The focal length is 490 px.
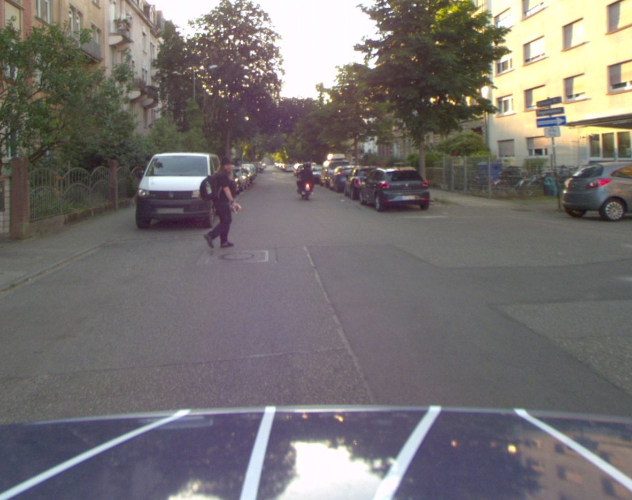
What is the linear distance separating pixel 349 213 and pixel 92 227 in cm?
824

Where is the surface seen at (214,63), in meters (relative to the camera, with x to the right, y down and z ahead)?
(-7.70, -13.75, 33.79)

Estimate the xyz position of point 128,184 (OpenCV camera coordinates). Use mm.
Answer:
(-7201, -2479, 17731)

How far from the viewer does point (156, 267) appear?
8085mm

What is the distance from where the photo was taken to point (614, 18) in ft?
72.0

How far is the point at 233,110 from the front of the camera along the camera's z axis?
35.6 meters

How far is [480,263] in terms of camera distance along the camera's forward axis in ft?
27.2

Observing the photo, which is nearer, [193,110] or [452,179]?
[452,179]

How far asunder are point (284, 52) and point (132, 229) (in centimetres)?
2764

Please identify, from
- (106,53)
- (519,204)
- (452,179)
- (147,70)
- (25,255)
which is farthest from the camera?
(147,70)

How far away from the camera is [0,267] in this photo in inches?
311

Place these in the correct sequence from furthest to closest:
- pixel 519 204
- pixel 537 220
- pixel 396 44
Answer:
pixel 519 204 > pixel 396 44 > pixel 537 220

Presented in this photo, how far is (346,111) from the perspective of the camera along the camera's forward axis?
97.9ft

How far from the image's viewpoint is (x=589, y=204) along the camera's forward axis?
42.5 feet

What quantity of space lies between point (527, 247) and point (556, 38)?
21794mm

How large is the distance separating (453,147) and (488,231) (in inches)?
876

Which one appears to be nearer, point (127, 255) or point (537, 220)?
point (127, 255)

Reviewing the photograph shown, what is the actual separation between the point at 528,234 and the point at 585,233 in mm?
1301

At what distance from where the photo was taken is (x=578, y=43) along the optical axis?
2460cm

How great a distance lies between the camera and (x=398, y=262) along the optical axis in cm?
832

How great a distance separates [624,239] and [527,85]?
22070 millimetres

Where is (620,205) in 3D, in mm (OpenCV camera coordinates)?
(7461, -1225, 12878)
